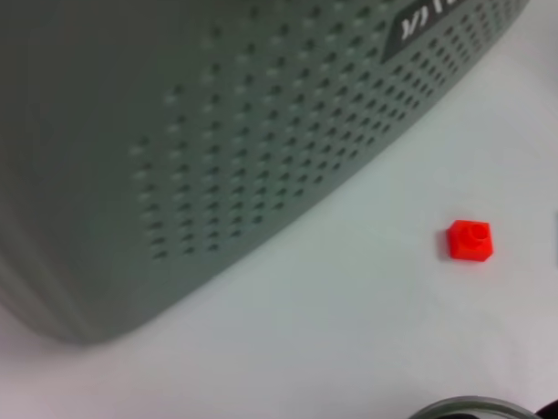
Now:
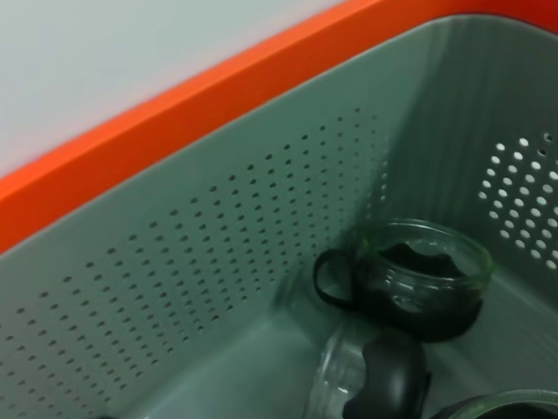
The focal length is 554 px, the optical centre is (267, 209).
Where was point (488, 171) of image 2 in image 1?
out of view
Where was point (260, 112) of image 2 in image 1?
out of view
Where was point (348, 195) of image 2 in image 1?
out of view
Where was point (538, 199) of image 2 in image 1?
out of view
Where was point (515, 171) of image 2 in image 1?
out of view
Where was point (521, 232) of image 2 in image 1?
out of view
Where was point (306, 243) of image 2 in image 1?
out of view
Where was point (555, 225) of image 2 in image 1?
out of view
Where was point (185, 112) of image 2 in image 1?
out of view
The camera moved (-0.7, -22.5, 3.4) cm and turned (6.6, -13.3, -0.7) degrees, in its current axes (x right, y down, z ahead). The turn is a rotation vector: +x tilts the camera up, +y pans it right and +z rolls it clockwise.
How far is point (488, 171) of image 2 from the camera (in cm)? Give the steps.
Match in image 1: out of view, so can't triangulate
Estimated depth ≈ 30.5 cm
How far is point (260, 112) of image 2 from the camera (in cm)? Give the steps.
Match in image 1: out of view, so can't triangulate
Estimated depth ≈ 22.8 cm
